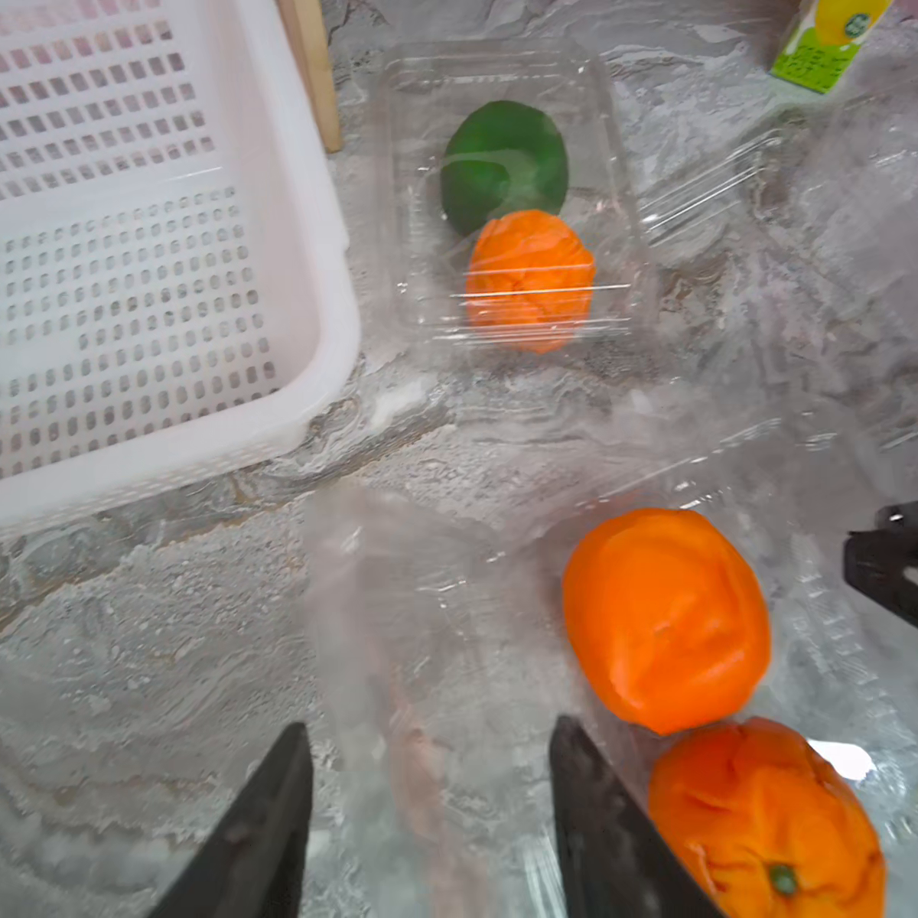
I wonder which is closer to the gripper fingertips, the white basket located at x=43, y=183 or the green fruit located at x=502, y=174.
The green fruit.
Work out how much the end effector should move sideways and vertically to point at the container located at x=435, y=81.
Right: 2 mm / up: 143 mm.
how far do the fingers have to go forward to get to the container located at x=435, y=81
383 mm.
